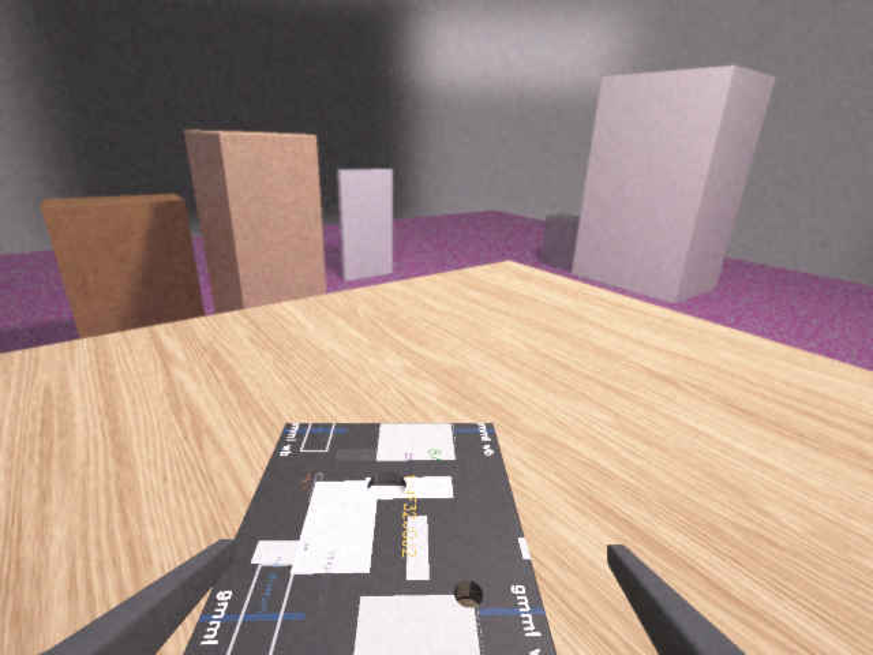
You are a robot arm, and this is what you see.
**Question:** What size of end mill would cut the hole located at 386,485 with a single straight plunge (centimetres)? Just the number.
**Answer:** 1.5

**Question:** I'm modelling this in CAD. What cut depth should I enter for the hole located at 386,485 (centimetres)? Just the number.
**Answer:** 0.4

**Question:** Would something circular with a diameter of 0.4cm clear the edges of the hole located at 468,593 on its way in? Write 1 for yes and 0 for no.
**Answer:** 1

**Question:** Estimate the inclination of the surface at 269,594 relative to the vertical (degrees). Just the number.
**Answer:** 90

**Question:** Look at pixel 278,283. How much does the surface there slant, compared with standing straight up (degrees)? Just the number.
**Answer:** 0

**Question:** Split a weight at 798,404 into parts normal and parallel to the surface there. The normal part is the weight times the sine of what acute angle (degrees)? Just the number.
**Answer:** 90

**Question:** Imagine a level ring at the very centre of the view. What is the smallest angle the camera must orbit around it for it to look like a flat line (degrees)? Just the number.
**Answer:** 23

